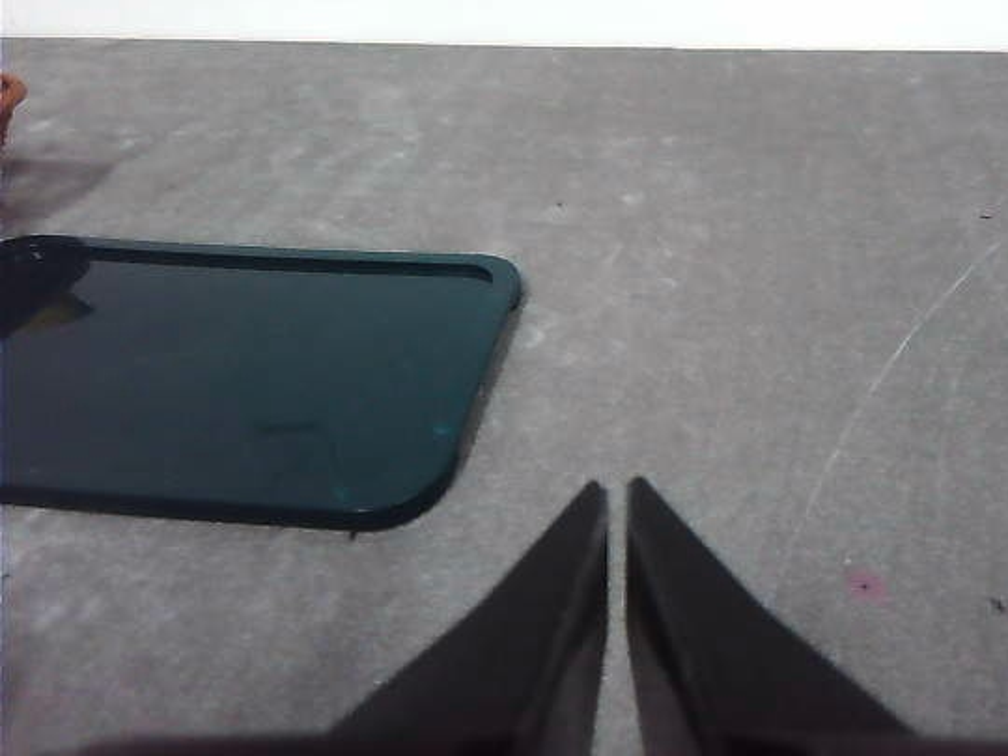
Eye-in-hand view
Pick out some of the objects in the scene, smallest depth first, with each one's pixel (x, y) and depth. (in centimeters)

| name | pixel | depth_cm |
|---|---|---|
| dark green tray | [232, 383] | 32.9 |
| orange object | [12, 88] | 44.4 |

